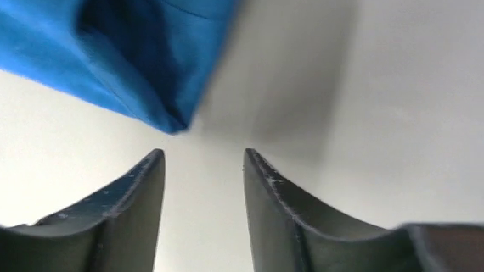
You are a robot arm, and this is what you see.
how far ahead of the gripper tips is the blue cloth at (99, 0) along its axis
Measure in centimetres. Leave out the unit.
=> 4.0
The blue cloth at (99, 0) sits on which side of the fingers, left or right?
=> left
